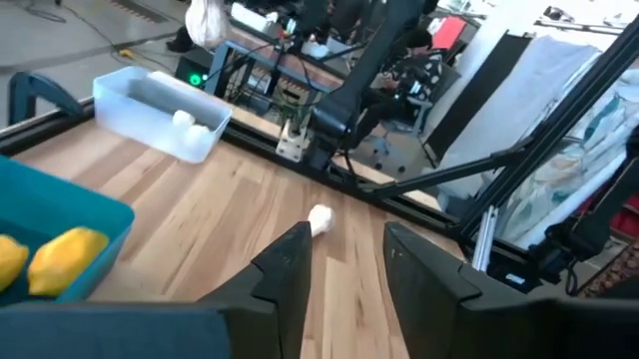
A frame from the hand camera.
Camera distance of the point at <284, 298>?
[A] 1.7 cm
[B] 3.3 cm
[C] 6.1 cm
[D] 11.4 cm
C
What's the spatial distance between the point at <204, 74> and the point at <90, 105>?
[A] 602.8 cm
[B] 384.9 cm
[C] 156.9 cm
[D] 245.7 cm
C
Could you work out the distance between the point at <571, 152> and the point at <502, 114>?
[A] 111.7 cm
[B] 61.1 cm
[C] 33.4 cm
A
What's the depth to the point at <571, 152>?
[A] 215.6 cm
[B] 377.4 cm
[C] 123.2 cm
A
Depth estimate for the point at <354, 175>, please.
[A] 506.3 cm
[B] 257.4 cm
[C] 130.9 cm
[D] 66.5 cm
D
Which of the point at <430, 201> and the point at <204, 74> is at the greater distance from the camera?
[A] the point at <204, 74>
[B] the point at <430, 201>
A
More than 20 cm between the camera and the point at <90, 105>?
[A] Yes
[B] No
A
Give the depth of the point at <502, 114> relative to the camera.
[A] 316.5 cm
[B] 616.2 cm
A
